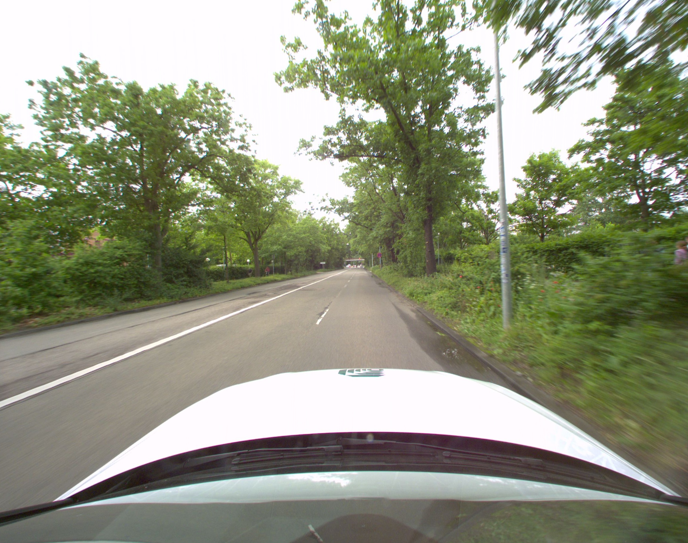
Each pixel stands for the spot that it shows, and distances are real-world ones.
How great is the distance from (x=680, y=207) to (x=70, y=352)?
2380 centimetres

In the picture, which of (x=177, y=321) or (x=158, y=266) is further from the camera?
(x=158, y=266)

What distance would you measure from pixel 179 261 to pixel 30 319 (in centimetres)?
797

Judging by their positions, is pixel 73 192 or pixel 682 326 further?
pixel 73 192

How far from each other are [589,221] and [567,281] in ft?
264

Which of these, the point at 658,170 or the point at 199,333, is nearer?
the point at 199,333

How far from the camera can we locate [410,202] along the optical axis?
40.4ft

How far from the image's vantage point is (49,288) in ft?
34.9

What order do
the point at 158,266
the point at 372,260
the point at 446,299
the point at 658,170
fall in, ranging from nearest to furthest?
the point at 446,299, the point at 658,170, the point at 158,266, the point at 372,260

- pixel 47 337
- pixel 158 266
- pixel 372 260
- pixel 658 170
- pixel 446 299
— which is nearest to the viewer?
pixel 446 299

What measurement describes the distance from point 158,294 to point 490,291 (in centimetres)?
1656

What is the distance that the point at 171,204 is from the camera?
56.0ft

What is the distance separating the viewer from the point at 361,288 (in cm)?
1752

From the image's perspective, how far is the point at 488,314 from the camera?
5.99 m

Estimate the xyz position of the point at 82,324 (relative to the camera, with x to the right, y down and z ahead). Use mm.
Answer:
(-9117, 1811, 10238)

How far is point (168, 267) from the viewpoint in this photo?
17398mm

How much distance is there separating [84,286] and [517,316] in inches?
623

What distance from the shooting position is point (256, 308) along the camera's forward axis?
10304 mm

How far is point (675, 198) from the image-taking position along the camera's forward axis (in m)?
12.2

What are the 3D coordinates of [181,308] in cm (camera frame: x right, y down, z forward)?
(-714, 157, 1267)

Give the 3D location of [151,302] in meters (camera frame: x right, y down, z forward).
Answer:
(-9.83, 1.54, 14.78)

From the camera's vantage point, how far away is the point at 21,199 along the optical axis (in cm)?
1839

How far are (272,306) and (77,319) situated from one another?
7.02 m
